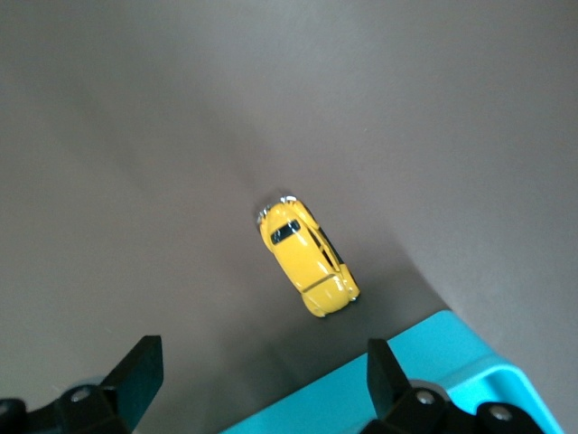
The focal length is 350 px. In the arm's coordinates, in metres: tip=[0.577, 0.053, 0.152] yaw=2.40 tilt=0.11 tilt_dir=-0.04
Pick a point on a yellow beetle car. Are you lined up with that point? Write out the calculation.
Yellow beetle car: at (292, 234)
Spot straight below the gripper: (289, 263)
Error right in the picture ≈ 0.003 m
Error up in the picture ≈ 0.025 m
Picture right, in the arm's axes = (cos(yaw), sin(yaw)) = (cos(2.40), sin(2.40)) = (-0.737, 0.675)
Picture up, in the arm's axes = (-sin(yaw), cos(yaw)) = (-0.675, -0.737)
Move = error right * picture right + error up * picture up = 0.003 * (-0.737, 0.675) + 0.025 * (-0.675, -0.737) = (-0.019, -0.016) m
New position = tip + move = (0.577, 0.053) + (-0.019, -0.016) = (0.558, 0.037) m
Length of the move = sqrt((-0.019)^2 + (-0.016)^2) = 0.025 m
Lined up (within 0.02 m)? 0.025 >= 0.02, so no
